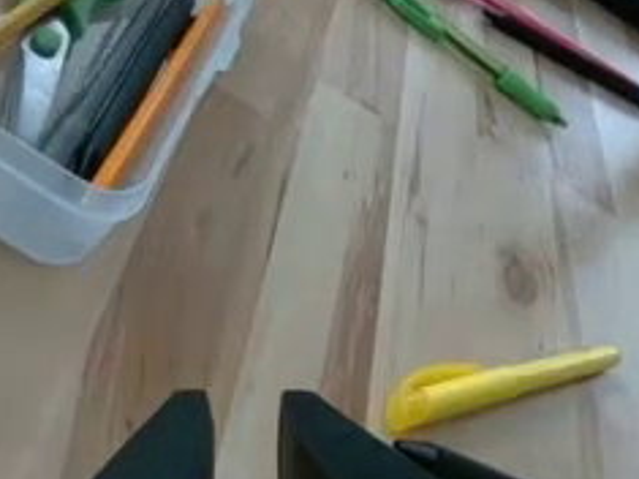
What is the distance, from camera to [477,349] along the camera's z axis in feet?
1.097

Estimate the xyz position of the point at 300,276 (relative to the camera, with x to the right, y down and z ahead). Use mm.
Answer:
(-8, 13, 304)

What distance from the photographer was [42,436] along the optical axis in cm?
20.6

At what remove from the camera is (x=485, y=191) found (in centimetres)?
42.1

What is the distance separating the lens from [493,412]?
31.5 centimetres

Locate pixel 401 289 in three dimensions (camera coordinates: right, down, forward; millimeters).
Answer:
(28, 19, 333)

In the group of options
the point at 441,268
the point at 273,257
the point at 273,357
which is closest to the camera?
the point at 273,357

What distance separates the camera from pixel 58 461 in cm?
20.4

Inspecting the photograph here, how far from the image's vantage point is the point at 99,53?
0.317 meters

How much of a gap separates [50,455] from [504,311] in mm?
210

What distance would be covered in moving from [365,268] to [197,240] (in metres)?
0.071

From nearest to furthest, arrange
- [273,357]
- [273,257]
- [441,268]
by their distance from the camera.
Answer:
[273,357] < [273,257] < [441,268]

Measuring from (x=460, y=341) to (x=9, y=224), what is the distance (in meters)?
0.174

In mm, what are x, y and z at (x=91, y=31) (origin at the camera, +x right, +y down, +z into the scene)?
(-86, -78, 327)

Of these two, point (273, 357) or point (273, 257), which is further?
point (273, 257)

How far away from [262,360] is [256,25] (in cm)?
19.5

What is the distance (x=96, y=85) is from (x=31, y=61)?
23mm

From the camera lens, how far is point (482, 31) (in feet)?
1.831

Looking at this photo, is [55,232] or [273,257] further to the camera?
[273,257]

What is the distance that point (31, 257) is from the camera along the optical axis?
240 mm

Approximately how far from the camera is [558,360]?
1.130 feet

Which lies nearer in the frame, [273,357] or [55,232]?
[55,232]

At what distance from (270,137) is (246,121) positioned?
12 mm
